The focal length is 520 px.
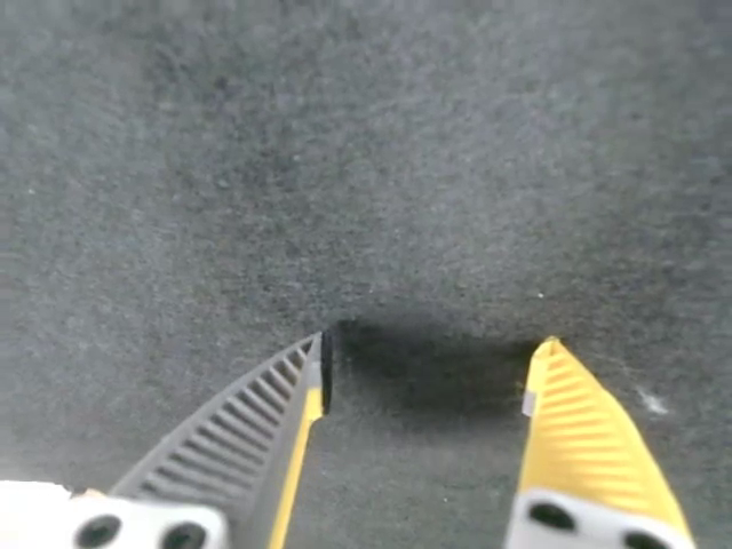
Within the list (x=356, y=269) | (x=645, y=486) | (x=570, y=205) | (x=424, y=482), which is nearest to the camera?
(x=645, y=486)

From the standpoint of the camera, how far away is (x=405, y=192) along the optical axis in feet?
0.326

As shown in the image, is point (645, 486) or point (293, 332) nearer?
point (645, 486)

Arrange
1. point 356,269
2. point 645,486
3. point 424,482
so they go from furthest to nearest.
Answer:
point 424,482, point 356,269, point 645,486

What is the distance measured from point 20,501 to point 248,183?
0.714 feet

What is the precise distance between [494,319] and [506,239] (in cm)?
2.2

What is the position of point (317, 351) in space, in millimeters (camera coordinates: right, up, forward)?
(-8, -18, 114)

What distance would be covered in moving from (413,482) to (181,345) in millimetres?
86

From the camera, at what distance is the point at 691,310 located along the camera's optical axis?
0.334 feet

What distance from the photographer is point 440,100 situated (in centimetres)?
8.6

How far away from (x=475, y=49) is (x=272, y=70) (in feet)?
0.111

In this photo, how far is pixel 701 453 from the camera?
0.128m

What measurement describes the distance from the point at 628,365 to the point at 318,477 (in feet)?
0.363

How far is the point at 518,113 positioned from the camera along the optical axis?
0.085 metres

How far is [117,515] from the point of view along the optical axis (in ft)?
0.235

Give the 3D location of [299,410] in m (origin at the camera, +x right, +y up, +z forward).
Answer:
(-0.011, -0.027, 0.100)

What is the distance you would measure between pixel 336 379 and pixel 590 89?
95 millimetres

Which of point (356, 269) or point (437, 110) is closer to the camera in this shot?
point (437, 110)

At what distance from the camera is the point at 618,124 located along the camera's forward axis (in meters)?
0.082

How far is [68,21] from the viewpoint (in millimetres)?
90

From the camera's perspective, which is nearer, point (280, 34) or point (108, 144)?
point (280, 34)

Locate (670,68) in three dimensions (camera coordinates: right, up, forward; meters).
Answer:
(0.046, 0.029, 0.076)

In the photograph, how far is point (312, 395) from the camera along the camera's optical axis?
109 mm
